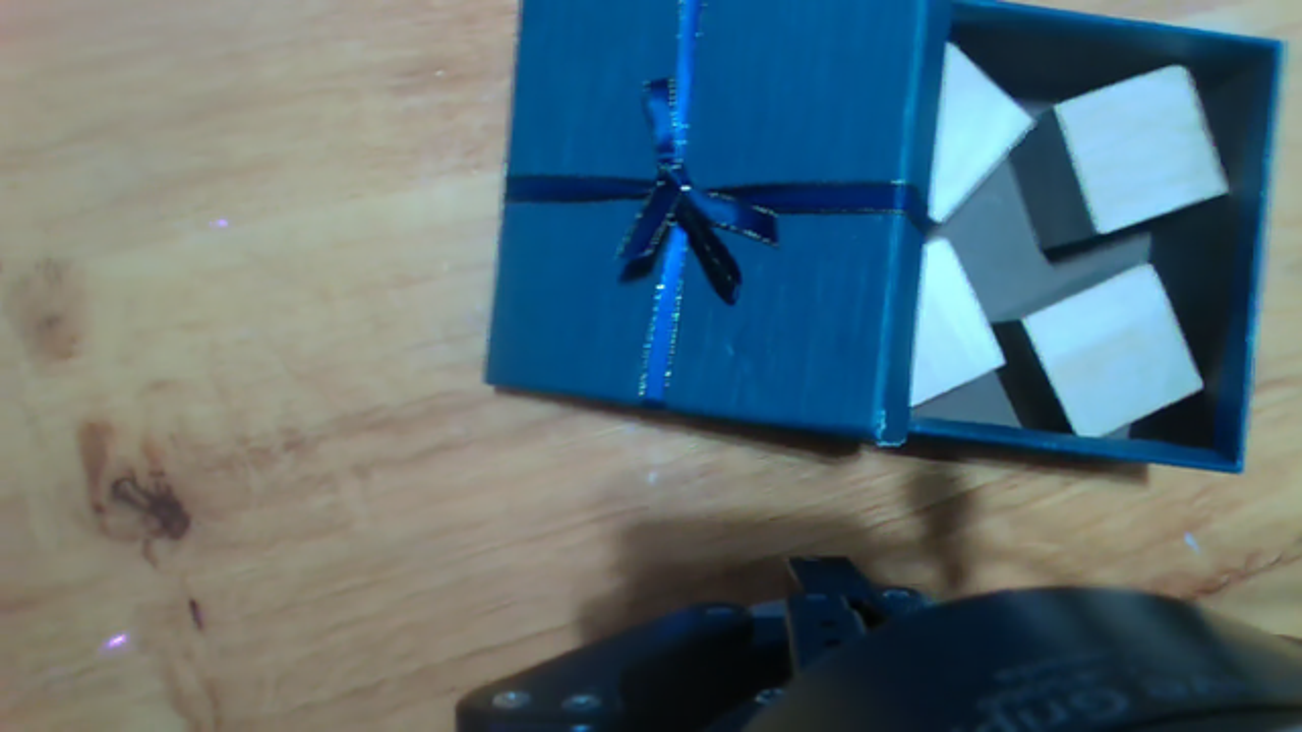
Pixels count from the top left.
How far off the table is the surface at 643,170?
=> Its height is 56 millimeters.
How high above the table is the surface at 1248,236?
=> It's 64 millimeters up.
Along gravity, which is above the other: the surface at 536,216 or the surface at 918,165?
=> The surface at 918,165 is higher.
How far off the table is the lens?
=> The camera is at 373 millimeters.
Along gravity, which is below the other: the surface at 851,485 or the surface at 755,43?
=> The surface at 851,485 is lower.
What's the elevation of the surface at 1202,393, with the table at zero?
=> It's 49 millimeters up.
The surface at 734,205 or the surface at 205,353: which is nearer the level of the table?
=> It's the surface at 205,353.
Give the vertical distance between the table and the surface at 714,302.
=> It's 70 millimeters up.
